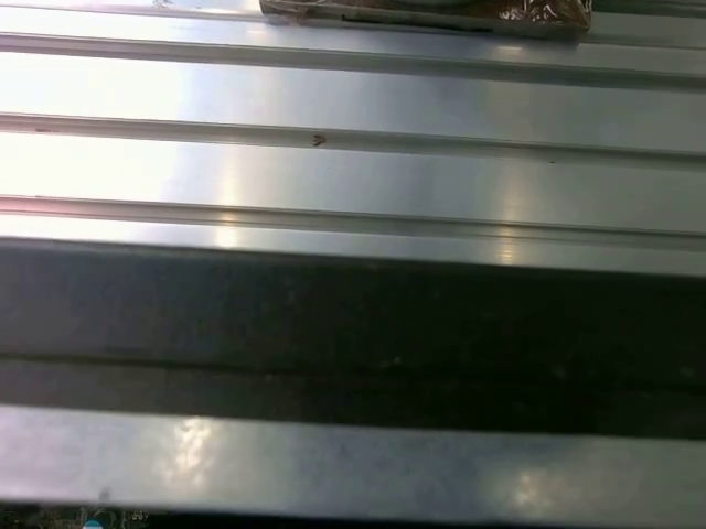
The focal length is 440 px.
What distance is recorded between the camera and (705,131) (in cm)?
21.5

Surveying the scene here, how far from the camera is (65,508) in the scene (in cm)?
17.3

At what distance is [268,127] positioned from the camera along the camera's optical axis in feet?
0.684

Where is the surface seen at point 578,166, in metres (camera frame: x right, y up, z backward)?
(0.112, 0.050, -0.213)

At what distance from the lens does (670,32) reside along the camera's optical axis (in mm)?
219

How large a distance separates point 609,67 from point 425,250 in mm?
131

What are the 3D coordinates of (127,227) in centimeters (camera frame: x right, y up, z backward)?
(-10.4, 2.0, -20.3)

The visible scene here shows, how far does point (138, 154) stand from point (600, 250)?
22.5cm

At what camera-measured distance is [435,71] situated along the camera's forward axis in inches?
8.43

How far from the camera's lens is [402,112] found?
0.212 meters

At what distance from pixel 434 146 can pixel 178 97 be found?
126mm

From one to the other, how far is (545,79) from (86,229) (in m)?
0.233

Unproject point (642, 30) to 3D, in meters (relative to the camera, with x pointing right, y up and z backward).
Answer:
(0.147, 0.121, -0.218)

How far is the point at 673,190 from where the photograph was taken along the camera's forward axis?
0.696 feet

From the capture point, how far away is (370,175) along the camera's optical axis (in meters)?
0.210

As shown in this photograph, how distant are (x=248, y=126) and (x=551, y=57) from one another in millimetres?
153

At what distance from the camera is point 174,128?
0.209 meters

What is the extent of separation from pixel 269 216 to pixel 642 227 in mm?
180
